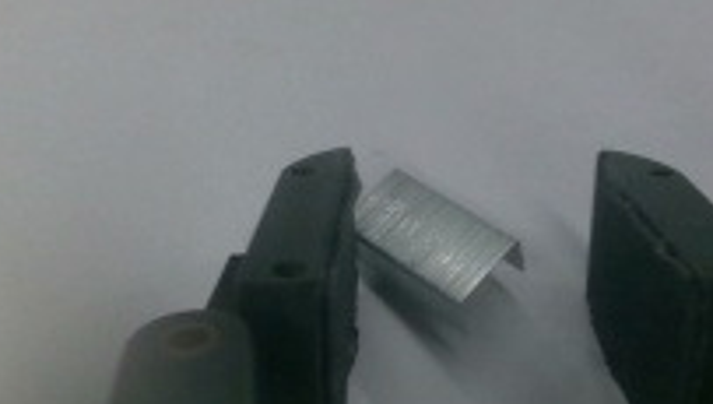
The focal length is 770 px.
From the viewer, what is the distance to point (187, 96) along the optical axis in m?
0.14

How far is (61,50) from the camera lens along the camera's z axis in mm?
144

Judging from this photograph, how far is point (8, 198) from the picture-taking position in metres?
0.13

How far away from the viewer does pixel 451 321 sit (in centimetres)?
10.6

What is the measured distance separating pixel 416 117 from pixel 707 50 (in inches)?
2.08

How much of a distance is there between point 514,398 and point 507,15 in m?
0.07

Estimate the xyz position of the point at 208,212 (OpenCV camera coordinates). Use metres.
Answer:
(-0.023, 0.002, 0.124)

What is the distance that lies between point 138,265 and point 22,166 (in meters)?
0.03

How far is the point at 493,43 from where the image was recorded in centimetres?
13.4

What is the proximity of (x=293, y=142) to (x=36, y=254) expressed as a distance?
0.04 m

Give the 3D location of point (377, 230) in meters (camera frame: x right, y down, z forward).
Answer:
(0.003, 0.003, 0.095)

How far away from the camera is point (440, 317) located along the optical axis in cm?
10.4

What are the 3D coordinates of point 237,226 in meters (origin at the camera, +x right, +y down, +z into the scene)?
(-0.019, 0.004, 0.122)

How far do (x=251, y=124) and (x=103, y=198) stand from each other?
0.03 meters

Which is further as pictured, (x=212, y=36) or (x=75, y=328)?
(x=212, y=36)

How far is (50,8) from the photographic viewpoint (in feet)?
0.49

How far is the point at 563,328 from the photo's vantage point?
4.26 inches

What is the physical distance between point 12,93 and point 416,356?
0.287ft

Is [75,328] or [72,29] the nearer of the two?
[75,328]

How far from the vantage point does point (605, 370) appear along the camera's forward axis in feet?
0.34
